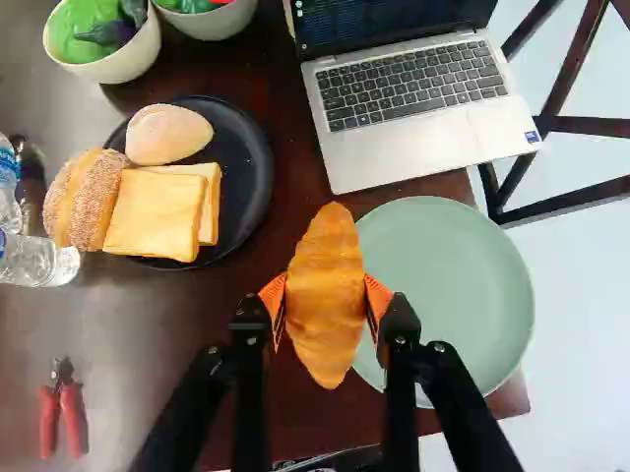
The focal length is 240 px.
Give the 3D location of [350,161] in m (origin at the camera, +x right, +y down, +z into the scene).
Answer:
(0.037, -0.115, 0.320)

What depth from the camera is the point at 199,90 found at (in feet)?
1.167

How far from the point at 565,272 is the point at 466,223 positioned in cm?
108.1

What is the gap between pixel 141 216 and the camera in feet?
0.932

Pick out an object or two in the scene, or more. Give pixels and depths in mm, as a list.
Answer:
- empty green plate (448,290): 294 mm
- black plate (246,181): 325 mm
- croissant (324,261): 162 mm
- open laptop (408,92): 336 mm

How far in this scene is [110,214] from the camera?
0.927 ft

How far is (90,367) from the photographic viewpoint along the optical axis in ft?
0.952

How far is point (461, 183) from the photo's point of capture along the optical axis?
32.5 cm

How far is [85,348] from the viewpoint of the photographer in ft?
0.965

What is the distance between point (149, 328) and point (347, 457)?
0.650 metres

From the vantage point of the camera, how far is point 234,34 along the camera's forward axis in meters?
0.362

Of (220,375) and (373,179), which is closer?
(220,375)

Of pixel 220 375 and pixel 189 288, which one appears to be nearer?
pixel 220 375

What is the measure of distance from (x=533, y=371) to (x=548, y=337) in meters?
0.151

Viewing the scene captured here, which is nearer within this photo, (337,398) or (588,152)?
(337,398)

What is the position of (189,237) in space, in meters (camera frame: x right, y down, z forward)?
(-0.162, -0.010, 0.281)

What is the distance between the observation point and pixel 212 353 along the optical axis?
117mm

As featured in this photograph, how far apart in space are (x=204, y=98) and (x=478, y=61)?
411 millimetres
